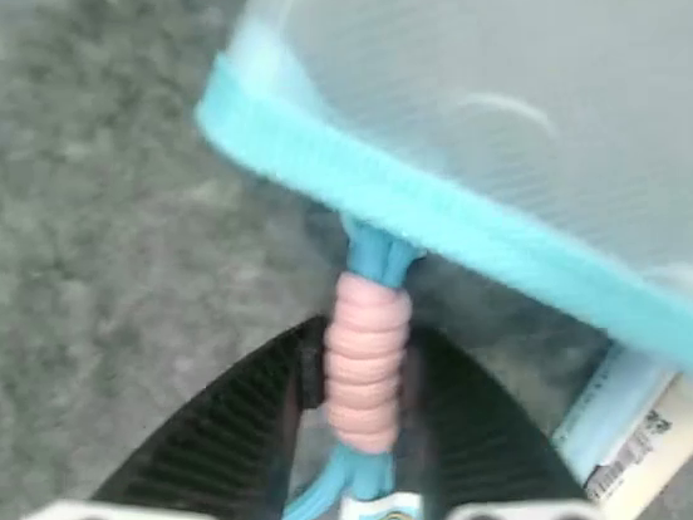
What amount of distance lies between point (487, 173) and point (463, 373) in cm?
3.9

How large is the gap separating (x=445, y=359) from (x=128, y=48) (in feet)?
0.276

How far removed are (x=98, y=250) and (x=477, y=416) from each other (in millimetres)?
83

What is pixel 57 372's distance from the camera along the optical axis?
133 mm

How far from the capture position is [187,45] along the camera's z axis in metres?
0.106

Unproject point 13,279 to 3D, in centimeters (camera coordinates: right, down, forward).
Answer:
(-7.1, 0.4, 12.5)

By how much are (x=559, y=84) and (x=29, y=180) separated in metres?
0.105

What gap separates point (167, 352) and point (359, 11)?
0.083 meters

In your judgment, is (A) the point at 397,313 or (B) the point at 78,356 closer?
(A) the point at 397,313

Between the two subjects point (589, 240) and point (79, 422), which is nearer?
point (589, 240)

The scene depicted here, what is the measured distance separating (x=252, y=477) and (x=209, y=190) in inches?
2.20

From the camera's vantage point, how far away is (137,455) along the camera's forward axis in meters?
0.089

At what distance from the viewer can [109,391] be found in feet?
0.440

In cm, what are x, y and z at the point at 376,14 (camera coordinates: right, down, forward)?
(0.5, -4.5, 10.2)

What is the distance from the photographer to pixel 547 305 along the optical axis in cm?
12.3

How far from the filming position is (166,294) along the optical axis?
4.88 inches

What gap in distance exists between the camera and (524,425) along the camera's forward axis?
95 millimetres

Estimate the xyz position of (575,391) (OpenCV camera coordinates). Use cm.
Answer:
(5.2, 3.0, 12.8)

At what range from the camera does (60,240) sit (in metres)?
0.120

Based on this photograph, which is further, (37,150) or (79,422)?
(79,422)

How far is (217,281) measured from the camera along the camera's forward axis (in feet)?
0.400
